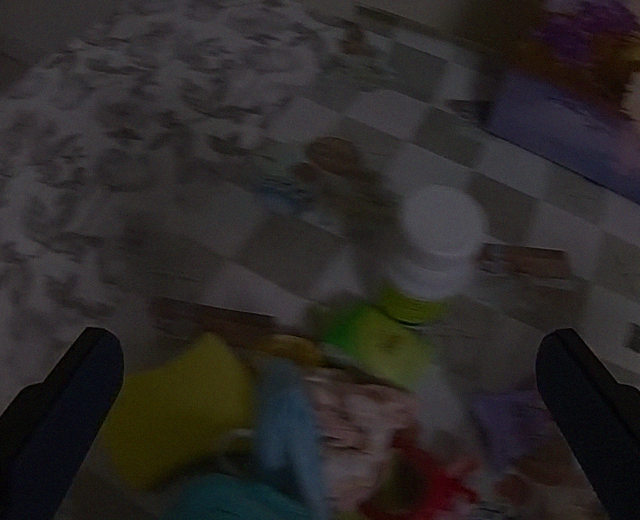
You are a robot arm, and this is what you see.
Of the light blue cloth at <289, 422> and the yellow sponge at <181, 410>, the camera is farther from the yellow sponge.
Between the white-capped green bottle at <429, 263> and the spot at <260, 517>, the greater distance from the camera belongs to the white-capped green bottle at <429, 263>.
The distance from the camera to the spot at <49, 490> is 7.1 centimeters.
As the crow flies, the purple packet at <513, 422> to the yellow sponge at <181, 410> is 20.2 centimeters.
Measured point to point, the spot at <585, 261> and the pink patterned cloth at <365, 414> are 24.0 centimeters apart.
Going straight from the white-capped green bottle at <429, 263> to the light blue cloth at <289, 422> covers 11.3 centimeters.
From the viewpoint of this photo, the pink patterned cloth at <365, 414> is 26.6 centimeters away.
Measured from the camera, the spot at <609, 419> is 7.5 centimeters away.
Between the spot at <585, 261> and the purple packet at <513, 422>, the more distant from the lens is the spot at <585, 261>.
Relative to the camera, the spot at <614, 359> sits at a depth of 32.9 centimeters.
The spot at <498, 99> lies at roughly 41.9 centimeters from the camera.
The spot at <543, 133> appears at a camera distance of 41.7 centimeters.
